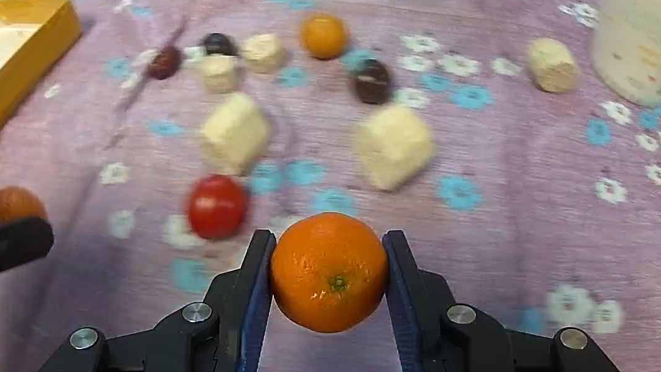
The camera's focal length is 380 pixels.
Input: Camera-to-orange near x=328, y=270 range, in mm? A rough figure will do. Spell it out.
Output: Ninety-seven millimetres
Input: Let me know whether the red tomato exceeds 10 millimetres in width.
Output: Yes
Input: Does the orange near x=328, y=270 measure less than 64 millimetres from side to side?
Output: Yes
